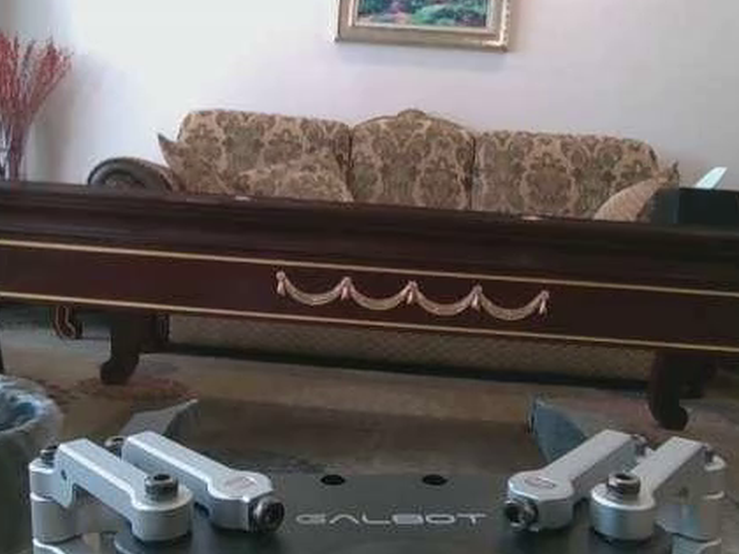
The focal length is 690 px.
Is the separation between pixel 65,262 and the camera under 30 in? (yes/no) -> no
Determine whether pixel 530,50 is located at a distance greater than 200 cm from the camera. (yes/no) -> yes
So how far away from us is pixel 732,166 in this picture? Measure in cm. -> Its depth is about 309.1 cm.
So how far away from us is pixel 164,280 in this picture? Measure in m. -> Maybe 1.161 m.
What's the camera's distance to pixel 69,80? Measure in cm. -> Maybe 319.4 cm.
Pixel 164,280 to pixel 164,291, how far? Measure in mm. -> Around 18 mm, point to point.
